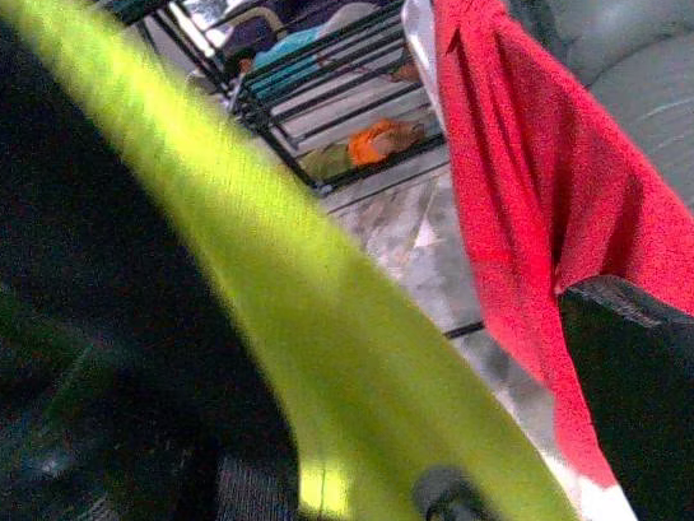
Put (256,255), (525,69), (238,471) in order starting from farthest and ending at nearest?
(525,69)
(238,471)
(256,255)

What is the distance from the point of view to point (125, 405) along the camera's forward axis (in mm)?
69

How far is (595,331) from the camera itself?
0.284 feet

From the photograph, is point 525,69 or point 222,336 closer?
point 222,336

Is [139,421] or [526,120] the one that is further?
[526,120]

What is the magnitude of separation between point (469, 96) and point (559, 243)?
13.5 centimetres

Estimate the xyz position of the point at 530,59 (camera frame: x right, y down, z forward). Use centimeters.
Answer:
(11.5, -12.6, 31.5)

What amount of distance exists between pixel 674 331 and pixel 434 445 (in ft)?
0.145

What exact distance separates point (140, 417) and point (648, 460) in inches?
2.84

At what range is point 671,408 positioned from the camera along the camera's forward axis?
6.6 centimetres

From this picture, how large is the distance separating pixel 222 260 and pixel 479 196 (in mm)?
351

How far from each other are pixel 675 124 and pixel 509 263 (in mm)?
372

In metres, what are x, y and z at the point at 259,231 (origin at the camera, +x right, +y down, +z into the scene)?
(-0.012, -0.004, 0.068)

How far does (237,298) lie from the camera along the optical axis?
2.80 inches

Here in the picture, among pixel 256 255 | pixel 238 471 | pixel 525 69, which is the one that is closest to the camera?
pixel 256 255

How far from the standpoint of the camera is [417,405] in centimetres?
8.7

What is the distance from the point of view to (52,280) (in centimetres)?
6.8

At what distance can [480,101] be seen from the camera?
34.8 centimetres

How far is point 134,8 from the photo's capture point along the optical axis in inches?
14.38

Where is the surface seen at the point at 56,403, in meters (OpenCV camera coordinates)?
(-0.037, 0.018, 0.065)

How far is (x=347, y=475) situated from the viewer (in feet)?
0.310

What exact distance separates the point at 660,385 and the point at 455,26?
1.024ft

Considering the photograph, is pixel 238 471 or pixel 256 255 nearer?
pixel 256 255
